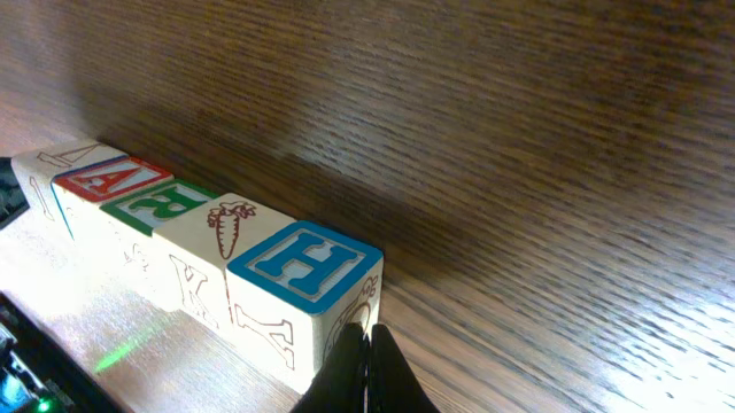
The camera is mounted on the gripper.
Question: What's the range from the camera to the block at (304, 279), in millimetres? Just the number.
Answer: 89

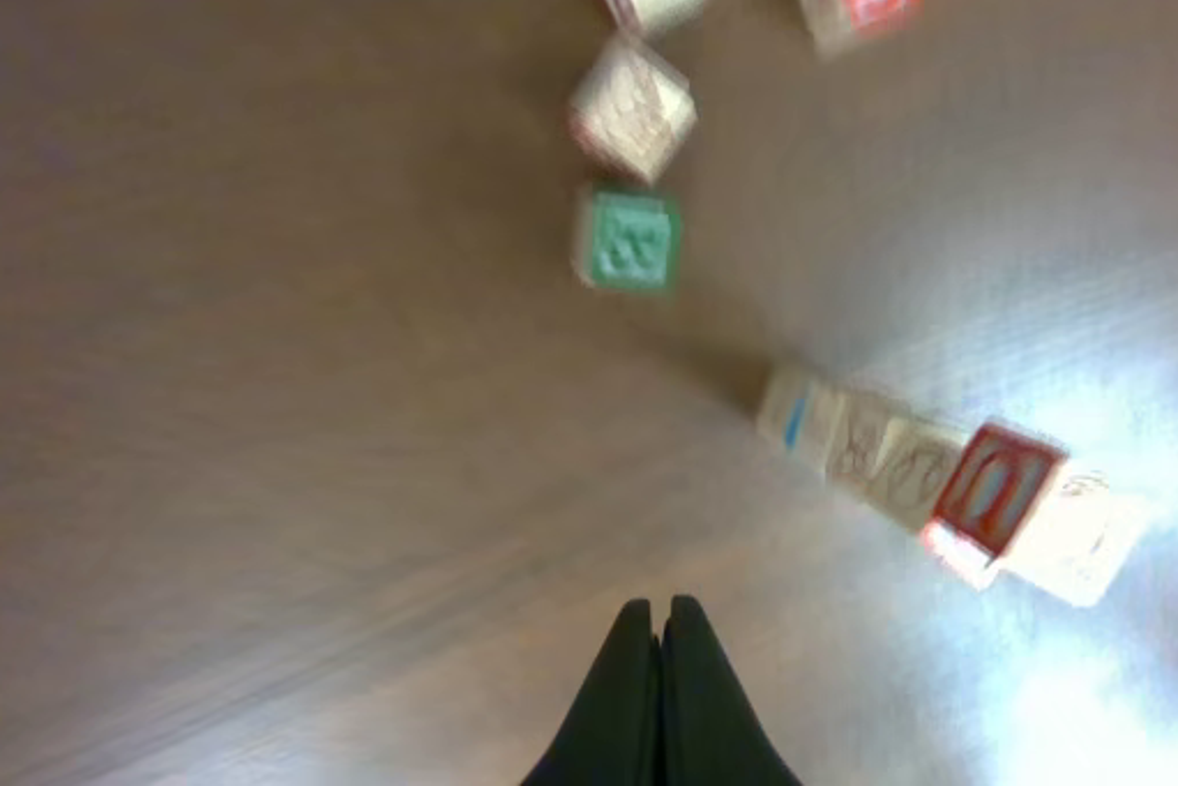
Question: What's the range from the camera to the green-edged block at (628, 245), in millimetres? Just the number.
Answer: 248

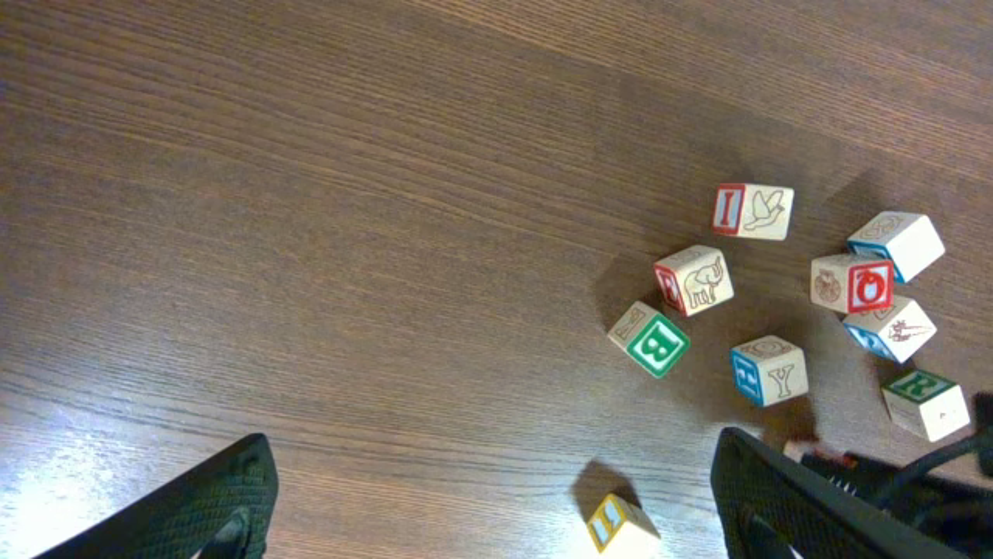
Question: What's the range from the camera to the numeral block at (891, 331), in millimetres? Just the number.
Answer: 309

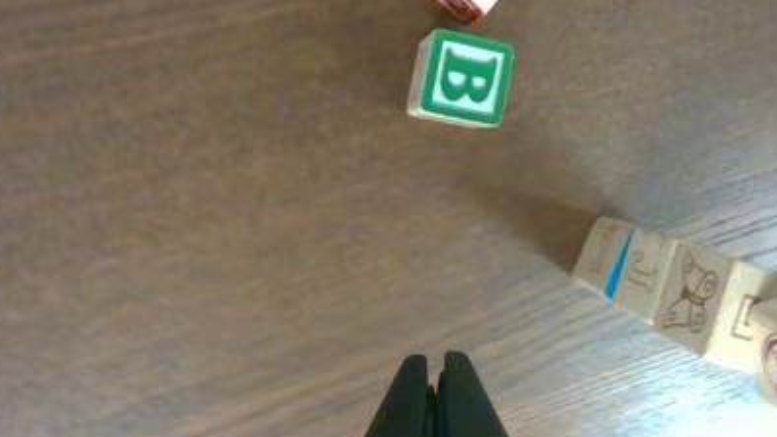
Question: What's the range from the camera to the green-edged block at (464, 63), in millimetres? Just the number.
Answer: 225

